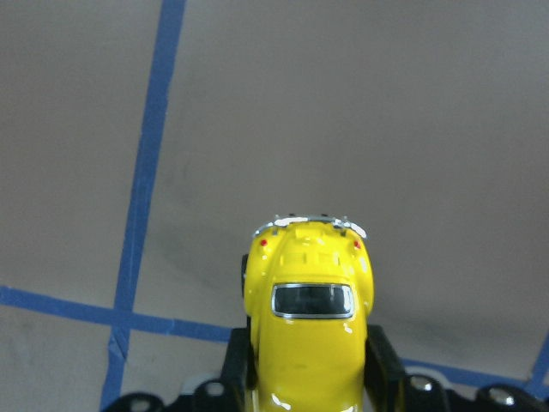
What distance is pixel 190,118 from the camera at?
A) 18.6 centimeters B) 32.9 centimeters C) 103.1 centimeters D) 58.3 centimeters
A
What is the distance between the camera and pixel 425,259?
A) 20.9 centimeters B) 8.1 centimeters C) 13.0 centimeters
A
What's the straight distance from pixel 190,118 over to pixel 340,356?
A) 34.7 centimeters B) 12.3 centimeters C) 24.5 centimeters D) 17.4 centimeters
B
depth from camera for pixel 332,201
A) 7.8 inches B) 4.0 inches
A
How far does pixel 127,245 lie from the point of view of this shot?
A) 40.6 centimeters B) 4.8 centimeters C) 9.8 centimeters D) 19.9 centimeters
D
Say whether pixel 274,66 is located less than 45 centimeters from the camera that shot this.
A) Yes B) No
A
